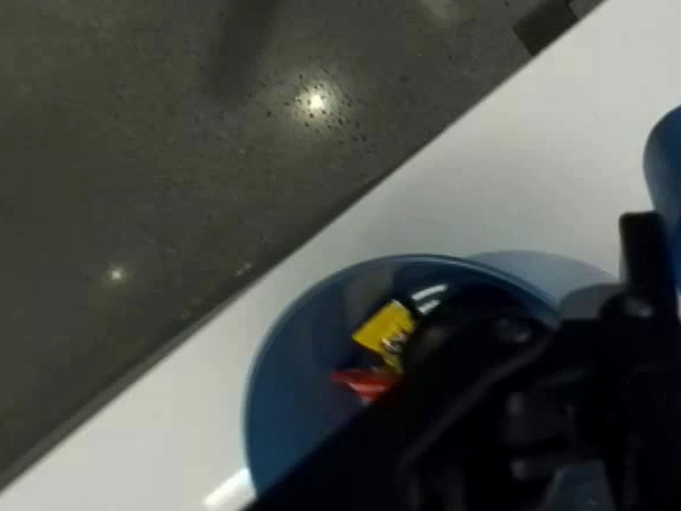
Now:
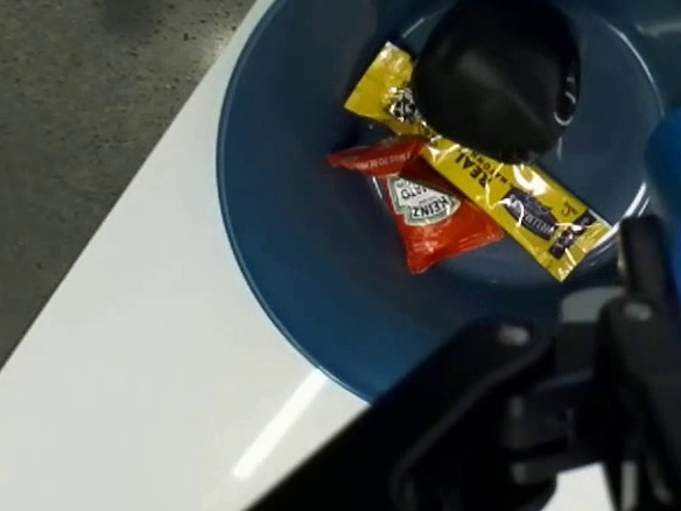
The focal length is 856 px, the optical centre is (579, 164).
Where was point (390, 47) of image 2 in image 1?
[396, 303]
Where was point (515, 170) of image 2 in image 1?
hidden
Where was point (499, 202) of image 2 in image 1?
hidden
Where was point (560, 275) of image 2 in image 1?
hidden
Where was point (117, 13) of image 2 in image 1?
[216, 79]
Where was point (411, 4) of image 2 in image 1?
[418, 279]
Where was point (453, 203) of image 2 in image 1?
hidden
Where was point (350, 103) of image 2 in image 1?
[357, 335]
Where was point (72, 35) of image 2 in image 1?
[173, 89]
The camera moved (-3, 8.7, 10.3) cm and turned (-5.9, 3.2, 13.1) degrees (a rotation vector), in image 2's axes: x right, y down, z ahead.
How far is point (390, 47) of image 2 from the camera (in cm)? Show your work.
Same point in image 1: (396, 303)
Lens distortion: small
With the camera's turn undone = (396, 303) rotated by (5.9, -3.2, -13.1) degrees = (375, 259)
Disparity in y = 259 − 47 = 212 px
Pixels from centre = 259 − 164 = 95 px
Depth = (focal length × move down − pixels from centre × move ahead) ÷ disparity = (856 × 8.7 − 95 × 10.3) ÷ 212 = (7447.2 − 978.5) ÷ 212 = 6468.7 ÷ 212 = 30.5 cm
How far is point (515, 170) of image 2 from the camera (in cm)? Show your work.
Same point in image 1: hidden, so can't triangulate
Depth ≈ 32.0 cm
